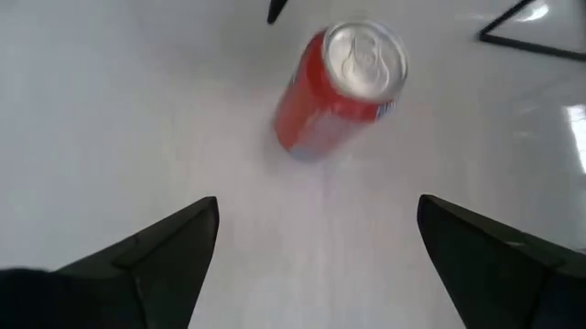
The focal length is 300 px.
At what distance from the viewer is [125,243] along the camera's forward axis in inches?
2.71

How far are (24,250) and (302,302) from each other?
20.7cm

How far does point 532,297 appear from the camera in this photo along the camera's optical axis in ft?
0.207

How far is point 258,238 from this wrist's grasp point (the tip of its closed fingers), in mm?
148

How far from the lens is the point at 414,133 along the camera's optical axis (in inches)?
12.06

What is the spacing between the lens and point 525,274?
0.065 meters

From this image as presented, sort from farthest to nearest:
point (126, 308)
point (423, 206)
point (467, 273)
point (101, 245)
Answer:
point (101, 245) > point (423, 206) > point (467, 273) > point (126, 308)

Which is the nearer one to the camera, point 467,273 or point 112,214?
point 467,273

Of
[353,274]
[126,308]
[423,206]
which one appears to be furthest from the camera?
[353,274]

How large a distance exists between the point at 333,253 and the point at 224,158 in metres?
0.125

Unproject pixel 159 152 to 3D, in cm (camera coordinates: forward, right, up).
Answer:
(24.2, -10.8, 1.0)

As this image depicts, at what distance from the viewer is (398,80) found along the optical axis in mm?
165

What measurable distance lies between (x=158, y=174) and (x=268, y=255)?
11.1cm

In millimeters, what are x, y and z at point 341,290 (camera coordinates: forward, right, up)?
(253, 43, -108)

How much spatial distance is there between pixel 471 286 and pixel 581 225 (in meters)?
0.378

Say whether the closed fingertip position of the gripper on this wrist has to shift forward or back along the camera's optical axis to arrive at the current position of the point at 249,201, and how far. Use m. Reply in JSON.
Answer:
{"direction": "forward", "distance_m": 0.142}

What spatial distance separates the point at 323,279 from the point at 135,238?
20.6 cm

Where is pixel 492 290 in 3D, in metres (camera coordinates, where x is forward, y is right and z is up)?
(0.074, 0.050, -0.032)

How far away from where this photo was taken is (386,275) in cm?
26.5

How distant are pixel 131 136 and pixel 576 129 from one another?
50.1cm

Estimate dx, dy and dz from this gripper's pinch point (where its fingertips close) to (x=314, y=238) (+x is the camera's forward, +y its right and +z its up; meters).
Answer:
(0.148, 0.009, -0.047)

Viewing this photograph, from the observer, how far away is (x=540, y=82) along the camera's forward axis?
0.369m

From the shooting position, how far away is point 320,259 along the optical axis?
254mm

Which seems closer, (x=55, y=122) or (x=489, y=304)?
(x=489, y=304)

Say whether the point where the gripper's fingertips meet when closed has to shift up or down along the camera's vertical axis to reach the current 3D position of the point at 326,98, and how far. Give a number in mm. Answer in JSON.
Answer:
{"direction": "up", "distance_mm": 56}

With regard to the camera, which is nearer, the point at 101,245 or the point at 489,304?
the point at 489,304

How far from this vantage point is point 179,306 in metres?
0.077
